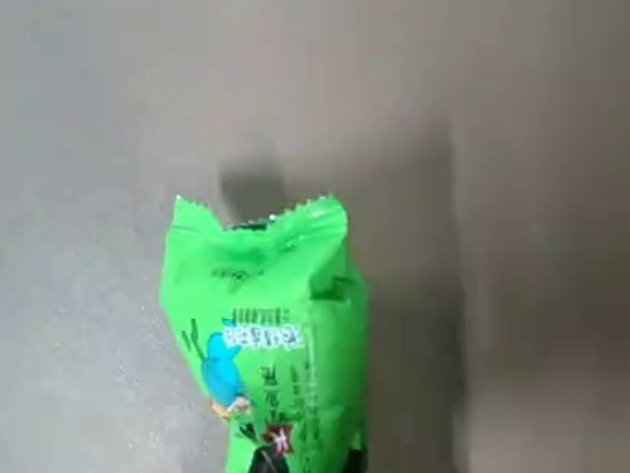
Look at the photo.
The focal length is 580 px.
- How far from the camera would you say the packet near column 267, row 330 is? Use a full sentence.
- The photo places the packet near column 267, row 330 at a depth of 11.2 centimetres.
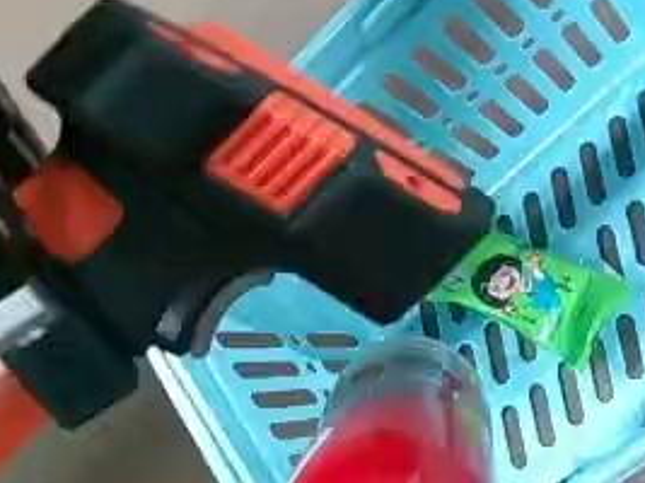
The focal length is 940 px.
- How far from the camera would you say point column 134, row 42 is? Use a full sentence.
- The photo places point column 134, row 42 at a depth of 21.4 centimetres.
